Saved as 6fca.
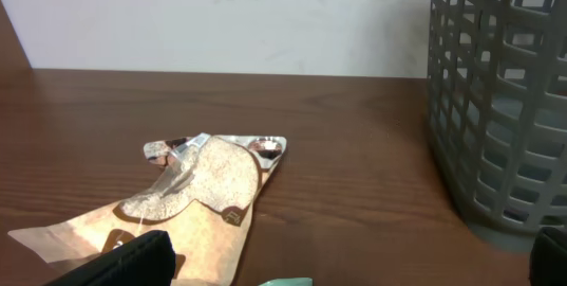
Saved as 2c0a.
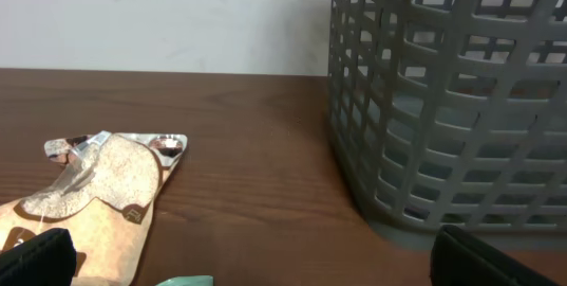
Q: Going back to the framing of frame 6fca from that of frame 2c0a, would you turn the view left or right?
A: Left.
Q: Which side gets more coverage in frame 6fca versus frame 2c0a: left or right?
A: Left.
